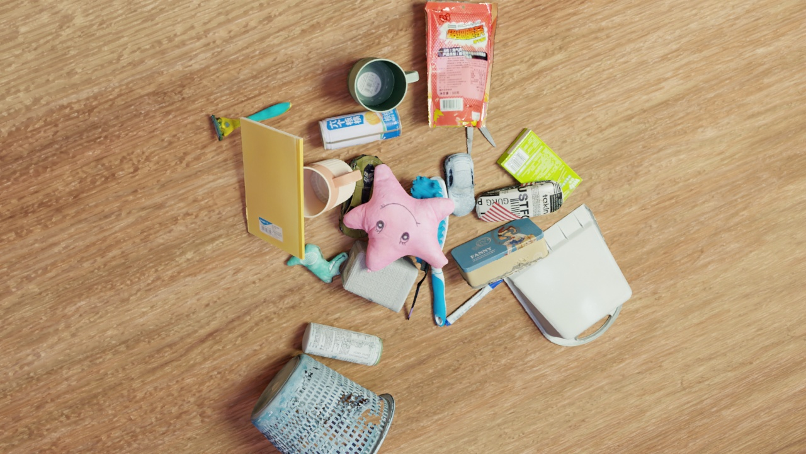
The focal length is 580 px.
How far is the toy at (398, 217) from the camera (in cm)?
98.2
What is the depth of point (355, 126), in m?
0.957
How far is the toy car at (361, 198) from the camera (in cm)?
103.1
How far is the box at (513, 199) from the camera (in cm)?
108.0
